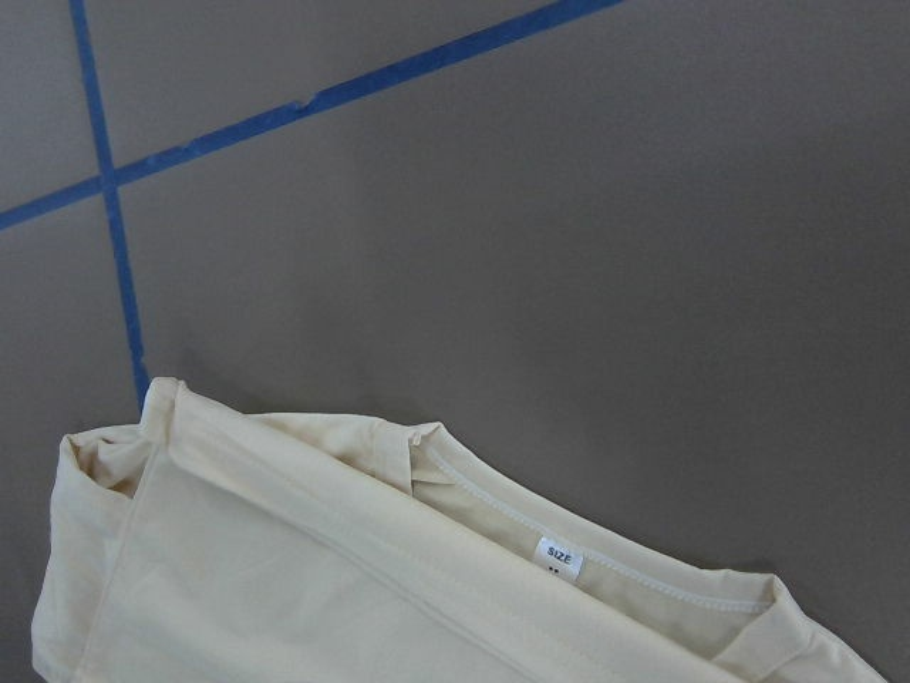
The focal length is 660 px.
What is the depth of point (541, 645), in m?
0.280
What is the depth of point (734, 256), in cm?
26.3
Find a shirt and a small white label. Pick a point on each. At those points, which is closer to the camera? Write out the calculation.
Shirt: pixel (232, 547), depth ≈ 33.6 cm
Small white label: pixel (560, 561), depth ≈ 28.4 cm
Comparison: 28.4 < 33.6
Closer to the camera: small white label
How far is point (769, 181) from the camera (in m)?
0.259
